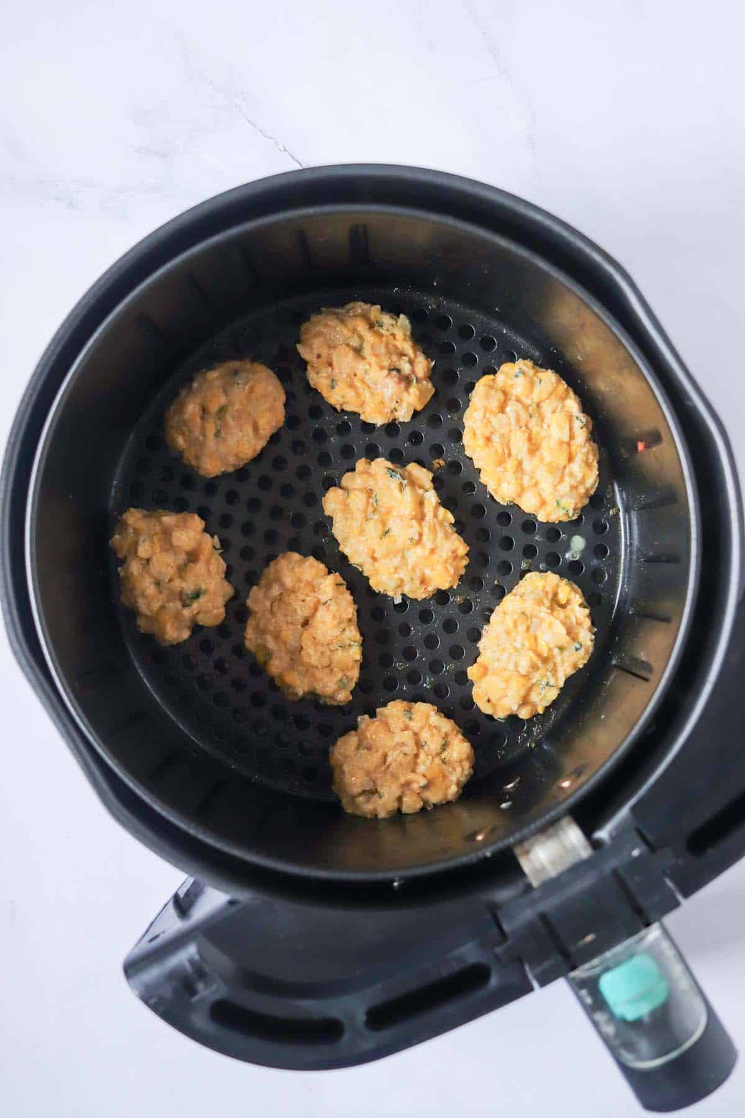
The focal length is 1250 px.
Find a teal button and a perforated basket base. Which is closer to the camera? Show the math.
Teal button: pixel (634, 987), depth ~ 36.2 cm
Perforated basket base: pixel (303, 525), depth ~ 46.1 cm
Depths: 36.2 < 46.1
Closer: teal button
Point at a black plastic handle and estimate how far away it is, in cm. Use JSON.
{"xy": [655, 1022], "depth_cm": 36.0}
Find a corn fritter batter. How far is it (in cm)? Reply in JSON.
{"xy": [532, 441], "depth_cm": 44.9}
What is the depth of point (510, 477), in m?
0.448
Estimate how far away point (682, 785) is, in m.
0.385
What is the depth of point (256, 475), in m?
0.462
